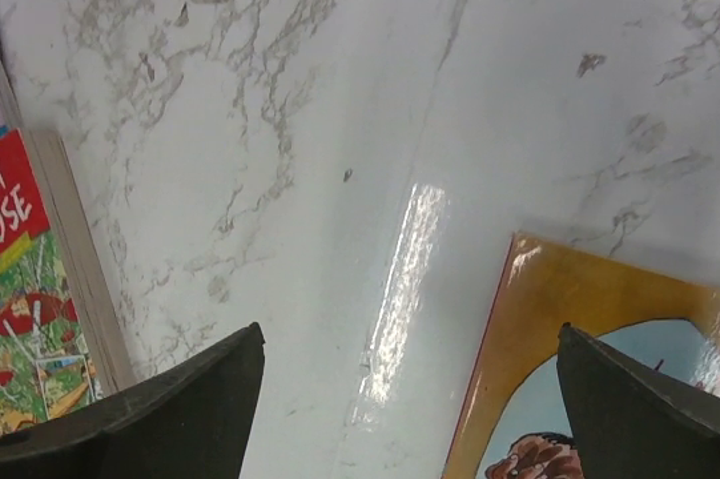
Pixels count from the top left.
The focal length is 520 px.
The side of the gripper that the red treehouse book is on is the left.
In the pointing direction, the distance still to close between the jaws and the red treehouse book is 5.3 centimeters.
